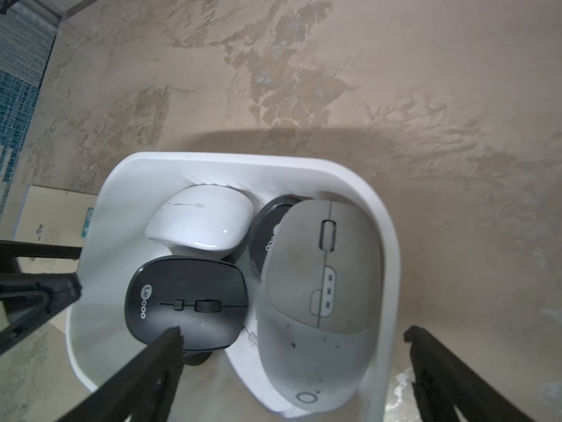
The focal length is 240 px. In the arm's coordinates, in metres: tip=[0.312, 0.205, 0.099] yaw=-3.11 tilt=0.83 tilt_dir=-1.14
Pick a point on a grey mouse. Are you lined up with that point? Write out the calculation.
Grey mouse: at (320, 292)
Where the gripper would land if lowered straight down: (312, 335)
Offset right in the image ≈ 0.004 m
Offset up in the image ≈ 0.019 m
Image right, in the arm's axes = (cos(yaw), sin(yaw)) = (cos(-3.11), sin(-3.11)) = (-1.000, -0.032)
Image up, in the arm's axes = (-sin(yaw), cos(yaw)) = (0.032, -1.000)
Move = offset right × image right + offset up × image up = 0.004 × (-1.000, -0.032) + 0.019 × (0.032, -1.000) = (-0.003, -0.019) m
Target = tip + move = (0.312, 0.205) + (-0.003, -0.019) = (0.309, 0.186) m
Distance to move = √((-0.003)² + (-0.019)²) = 0.019 m
Lined up (within 0.02 m)? 0.019 < 0.02, so yes
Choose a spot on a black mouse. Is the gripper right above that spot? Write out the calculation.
Black mouse: at (184, 299)
Where the gripper would land if lowered straight down: (312, 335)
Offset right in the image ≈ -0.093 m
Offset up in the image ≈ 0.012 m
Image right, in the arm's axes = (cos(yaw), sin(yaw)) = (cos(-3.11), sin(-3.11)) = (-1.000, -0.032)
Image up, in the arm's axes = (-sin(yaw), cos(yaw)) = (0.032, -1.000)
Move = offset right × image right + offset up × image up = -0.093 × (-1.000, -0.032) + 0.012 × (0.032, -1.000) = (0.093, -0.009) m
Target = tip + move = (0.312, 0.205) + (0.093, -0.009) = (0.405, 0.196) m
Distance to move = √(0.093² + (-0.009)²) = 0.093 m
Lined up (within 0.02 m)? 0.093 ≥ 0.02, so no
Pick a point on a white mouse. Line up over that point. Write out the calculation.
White mouse: at (198, 218)
Where the gripper would land if lowered straight down: (312, 335)
Offset right in the image ≈ -0.103 m
Offset up in the image ≈ 0.067 m
Image right, in the arm's axes = (cos(yaw), sin(yaw)) = (cos(-3.11), sin(-3.11)) = (-1.000, -0.032)
Image up, in the arm's axes = (-sin(yaw), cos(yaw)) = (0.032, -1.000)
Move = offset right × image right + offset up × image up = -0.103 × (-1.000, -0.032) + 0.067 × (0.032, -1.000) = (0.105, -0.064) m
Target = tip + move = (0.312, 0.205) + (0.105, -0.064) = (0.417, 0.141) m
Distance to move = √(0.105² + (-0.064)²) = 0.123 m
Lined up already (within 0.02 m)? 0.123 ≥ 0.02, so no
